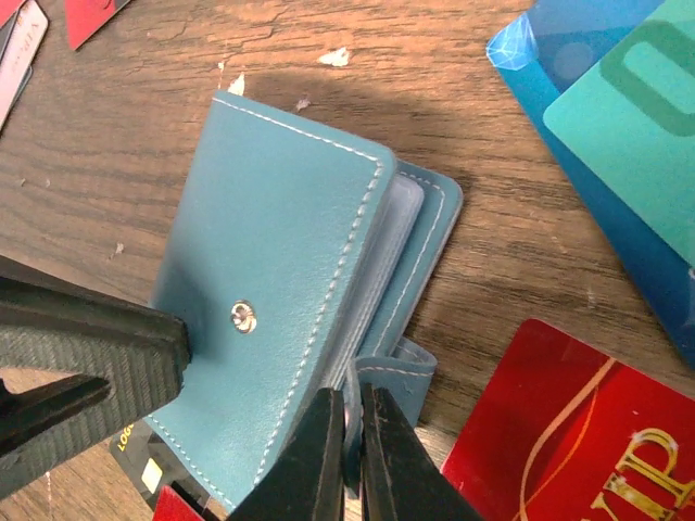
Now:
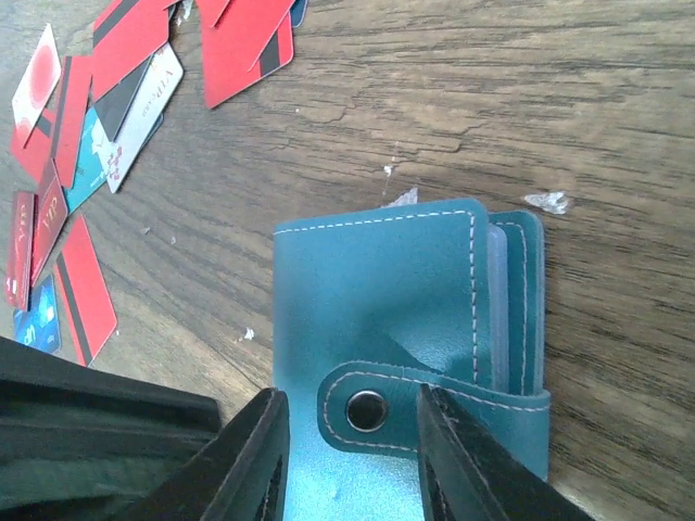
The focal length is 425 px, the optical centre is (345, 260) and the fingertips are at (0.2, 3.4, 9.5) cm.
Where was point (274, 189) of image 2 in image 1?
[133, 109]
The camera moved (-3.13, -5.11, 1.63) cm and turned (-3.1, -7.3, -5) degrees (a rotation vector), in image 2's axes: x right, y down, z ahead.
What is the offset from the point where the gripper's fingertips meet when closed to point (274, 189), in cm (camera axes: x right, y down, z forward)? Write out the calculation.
In image 1: (133, 109)
Lens distortion: small
Corrected for the turn = (133, 109) rotated by (3.1, 7.3, 5) degrees = (207, 76)
Parallax in y = 76 − 189 = -113 px
Pixels from centre = 76 − 260 = -184 px
Depth = (focal length × move down − pixels from centre × move ahead) ÷ parallax = (425 × (-5.11) − (-184) × 1.63) ÷ (-113) = (-2171.75 − (-299.92)) ÷ (-113) = -1871.83 ÷ (-113) = 16.6 cm
Right of the camera = (x − centre x) × depth ÷ focal length = (274 − 345) × 16.6 ÷ 425 = -2.8 cm
Down from the camera = (y − centre y) × depth ÷ focal length = (189 − 260) × 16.6 ÷ 425 = -2.8 cm
Offset = (right, down, depth) − fingertips = (-2.8, -2.8, 16.6) − (0.2, 3.4, 9.5) = (-3.0, -6.2, 7.1) cm
Would closing now pinch that exact spot? no
